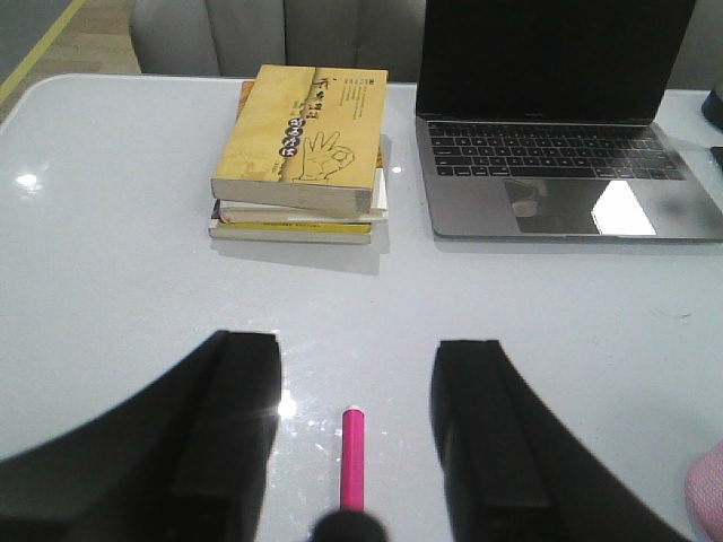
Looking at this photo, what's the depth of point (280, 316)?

46.7 cm

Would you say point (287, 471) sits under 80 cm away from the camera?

Yep

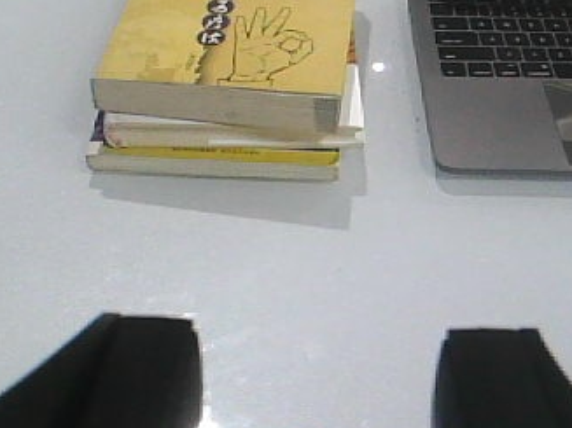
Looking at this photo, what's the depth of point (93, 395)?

10.0 cm

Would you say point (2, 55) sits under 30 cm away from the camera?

Nope

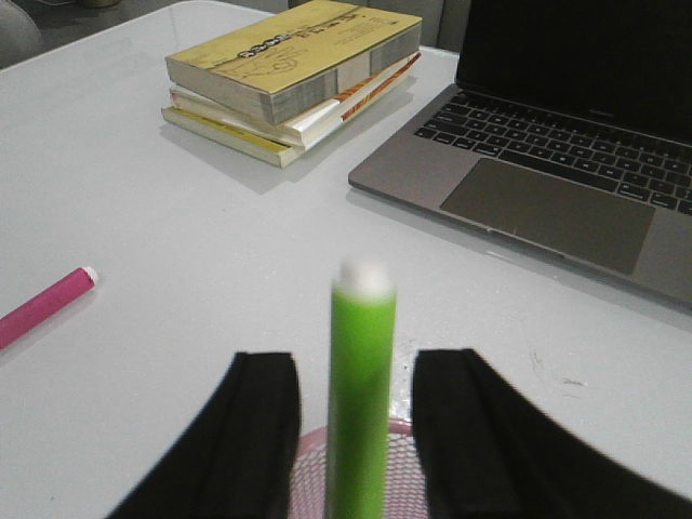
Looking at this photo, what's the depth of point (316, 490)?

18.6 cm

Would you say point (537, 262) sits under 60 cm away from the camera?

Yep

